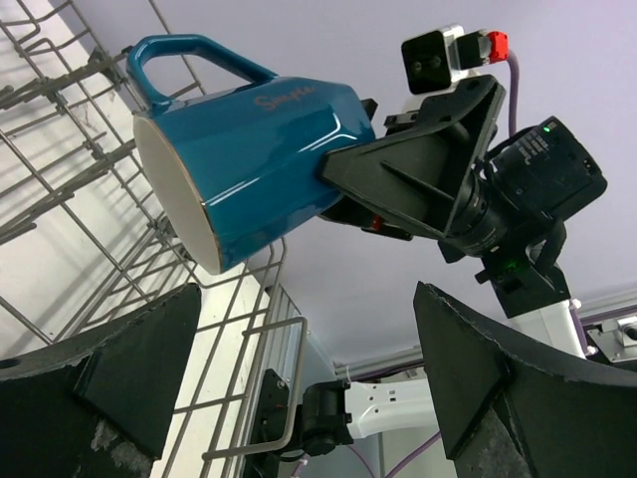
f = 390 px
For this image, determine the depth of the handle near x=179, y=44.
The handle near x=179, y=44 sits about 189 mm away.
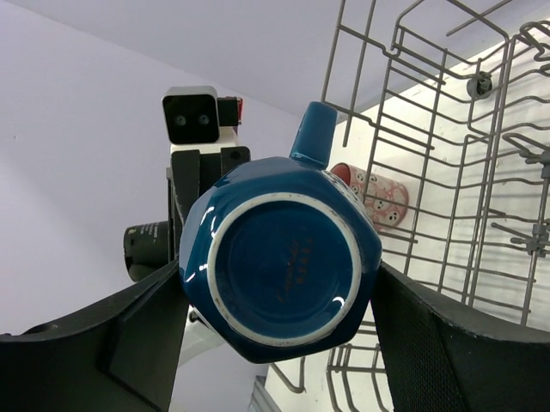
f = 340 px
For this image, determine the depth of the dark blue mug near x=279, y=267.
The dark blue mug near x=279, y=267 sits about 104 mm away.
